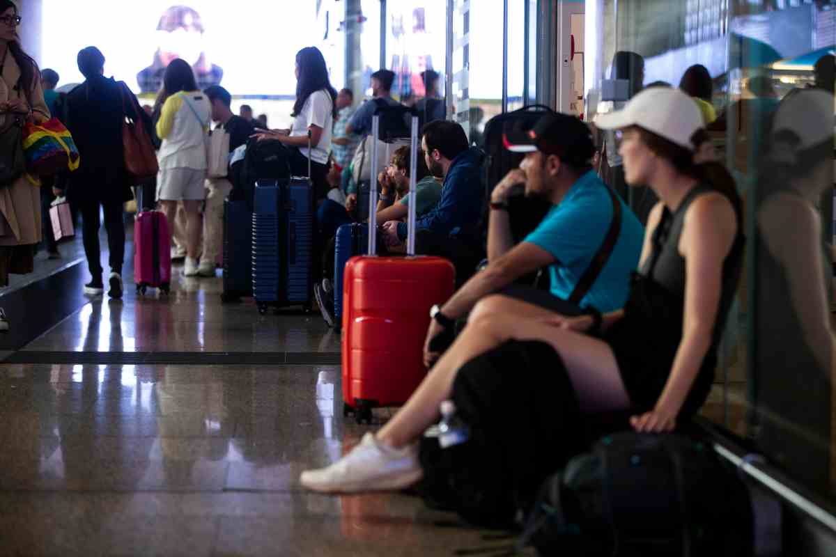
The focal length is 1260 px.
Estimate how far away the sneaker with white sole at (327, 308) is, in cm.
767.2
